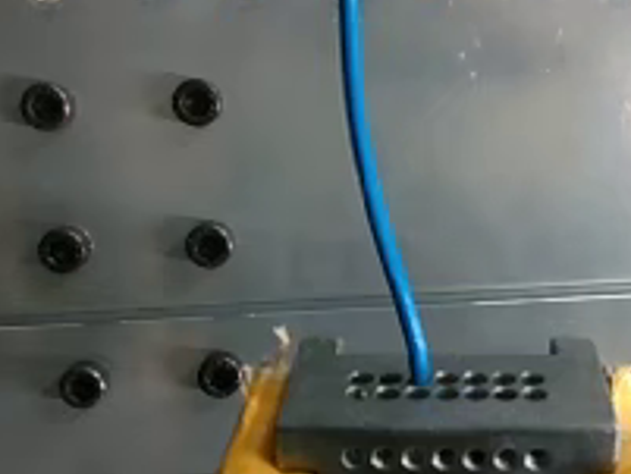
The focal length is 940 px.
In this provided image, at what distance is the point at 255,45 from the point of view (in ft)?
0.67

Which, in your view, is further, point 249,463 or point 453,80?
point 453,80

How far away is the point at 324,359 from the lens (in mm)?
128

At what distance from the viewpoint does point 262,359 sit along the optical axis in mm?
216

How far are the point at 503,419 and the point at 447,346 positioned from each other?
102mm

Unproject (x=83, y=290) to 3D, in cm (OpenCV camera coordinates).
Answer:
(-5.0, 1.2, 21.5)

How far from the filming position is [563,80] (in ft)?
0.66

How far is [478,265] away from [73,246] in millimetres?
88

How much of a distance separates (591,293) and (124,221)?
0.344 ft

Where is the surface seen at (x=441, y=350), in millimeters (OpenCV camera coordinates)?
(29, 26, 213)

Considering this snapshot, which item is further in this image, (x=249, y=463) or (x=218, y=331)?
(x=218, y=331)

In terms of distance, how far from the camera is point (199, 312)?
0.21 m

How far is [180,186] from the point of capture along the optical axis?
0.688ft

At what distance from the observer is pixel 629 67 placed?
0.655ft

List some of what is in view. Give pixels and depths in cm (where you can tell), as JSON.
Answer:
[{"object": "dark connector", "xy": [447, 397], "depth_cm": 11.8}, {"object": "table", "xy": [576, 233], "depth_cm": 20.7}, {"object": "blue cable", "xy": [362, 139]}]

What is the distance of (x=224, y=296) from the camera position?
0.700 feet

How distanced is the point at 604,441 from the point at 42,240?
13.9 cm
